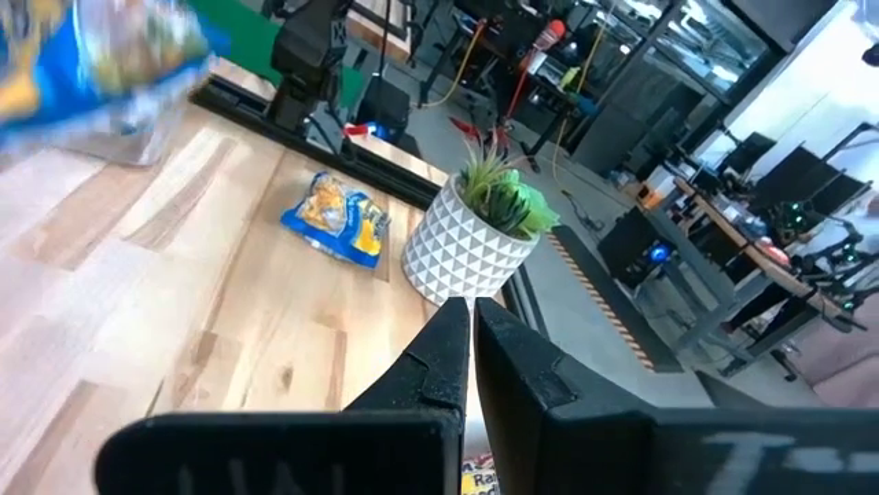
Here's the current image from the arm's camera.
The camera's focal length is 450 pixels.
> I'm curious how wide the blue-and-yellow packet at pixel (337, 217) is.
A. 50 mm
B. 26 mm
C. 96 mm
C.
